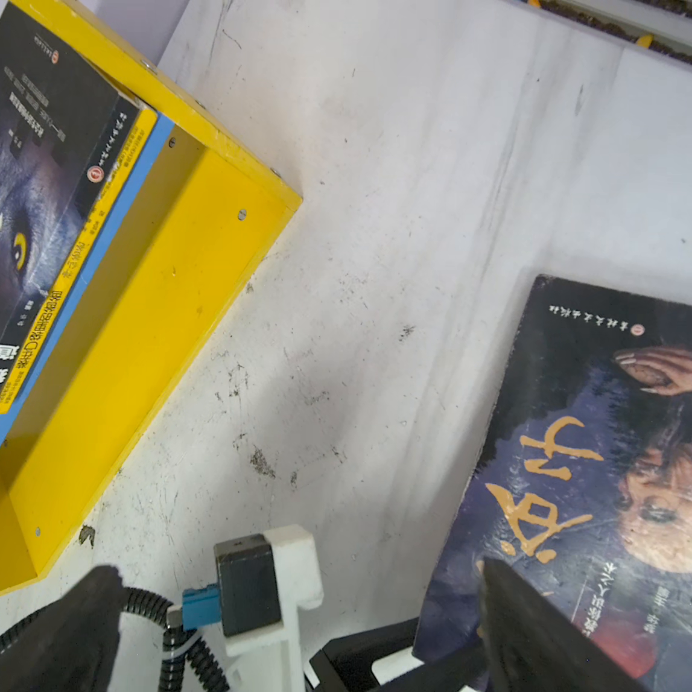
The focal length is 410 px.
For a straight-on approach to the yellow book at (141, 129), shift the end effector 7.8cm to the left and 8.9cm up.
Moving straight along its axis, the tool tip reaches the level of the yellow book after 18.1cm.
